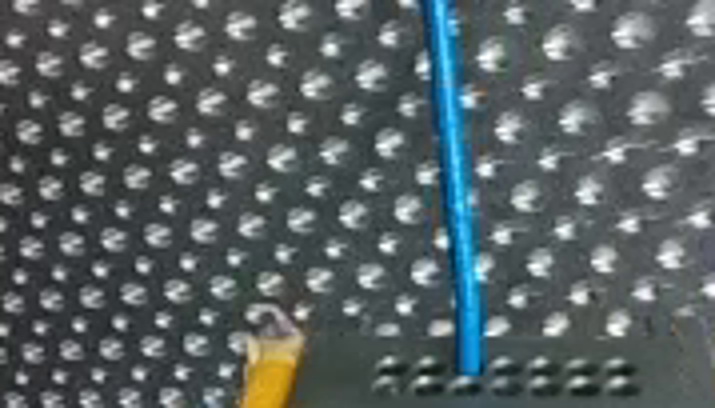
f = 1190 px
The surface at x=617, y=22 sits 30.6 cm from the camera.
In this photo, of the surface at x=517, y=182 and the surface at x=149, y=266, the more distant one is the surface at x=149, y=266.
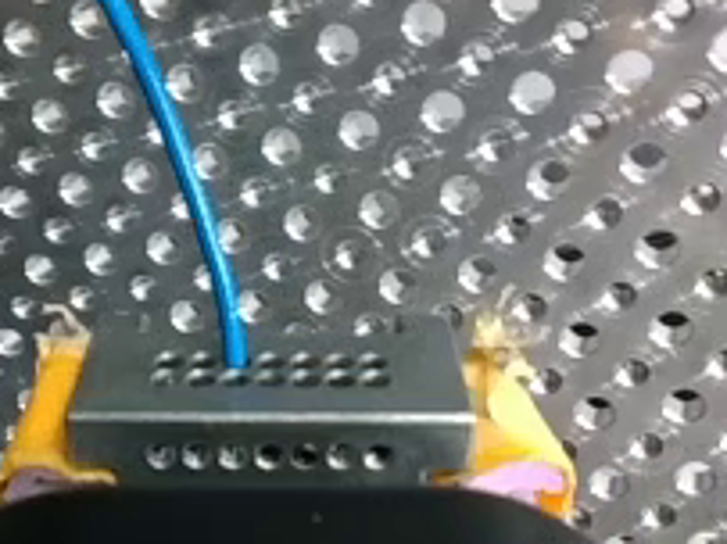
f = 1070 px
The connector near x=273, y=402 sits 11.1 cm from the camera.
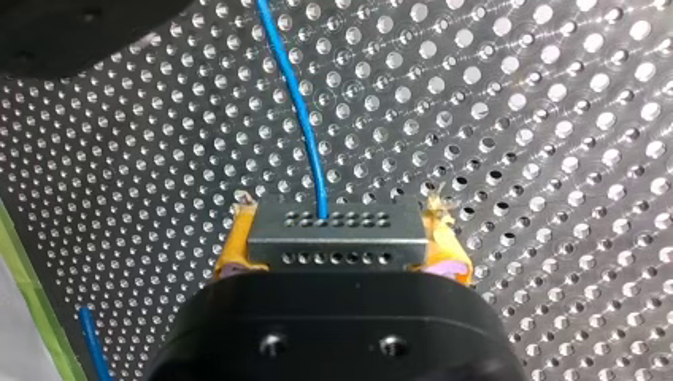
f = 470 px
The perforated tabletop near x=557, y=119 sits 25.5 cm from the camera.
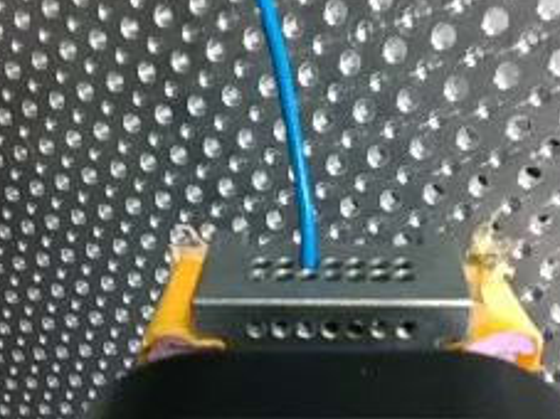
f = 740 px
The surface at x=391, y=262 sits 11.8 cm from the camera.
